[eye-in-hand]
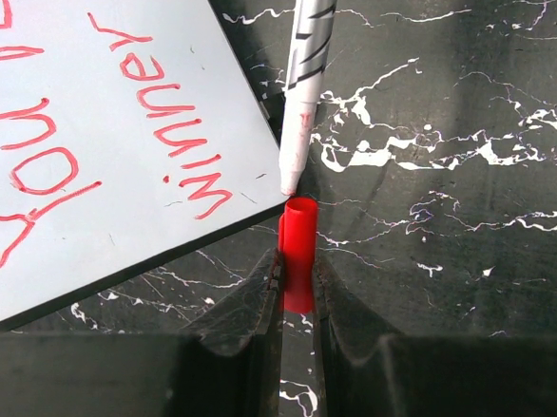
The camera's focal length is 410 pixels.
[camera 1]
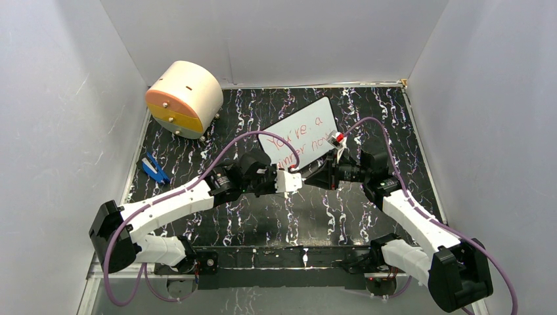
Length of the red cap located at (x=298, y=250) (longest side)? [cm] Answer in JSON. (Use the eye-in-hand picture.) {"estimate_cm": 3.9}
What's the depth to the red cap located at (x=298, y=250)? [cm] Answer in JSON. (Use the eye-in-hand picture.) {"estimate_cm": 13.4}
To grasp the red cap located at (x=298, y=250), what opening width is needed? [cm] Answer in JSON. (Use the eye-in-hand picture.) {"estimate_cm": 1.1}
